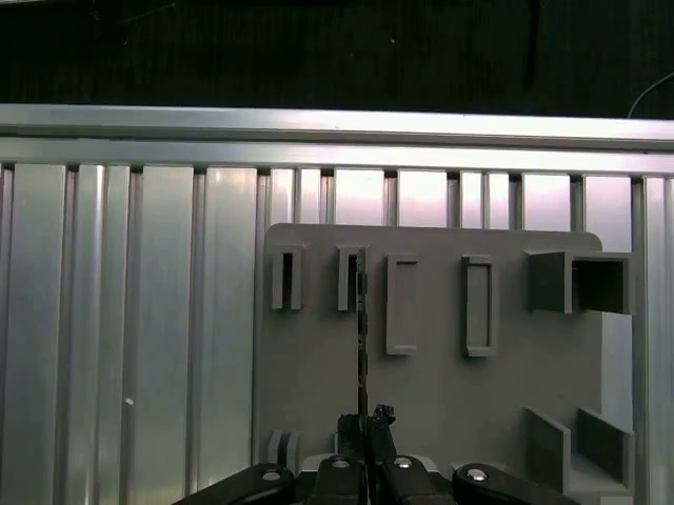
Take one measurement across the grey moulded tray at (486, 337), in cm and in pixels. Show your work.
Real span ≈ 21.0 cm
Opposite edges: (256, 355), (601, 365)
Span in pixels = √((601 − 256)² + (365 − 355)²) = 345 px
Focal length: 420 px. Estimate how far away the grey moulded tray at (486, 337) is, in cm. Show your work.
Distance from the camera = focal length × real span ÷ span in pixels = 420 × 21.0 ÷ 345 = 25.6 cm
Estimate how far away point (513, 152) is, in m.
0.263
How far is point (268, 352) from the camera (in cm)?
24.9
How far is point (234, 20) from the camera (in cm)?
107.2
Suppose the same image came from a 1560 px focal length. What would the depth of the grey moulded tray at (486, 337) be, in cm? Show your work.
Distance from the camera = focal length × real span ÷ span in pixels = 1560 × 21.0 ÷ 345 = 95.0 cm
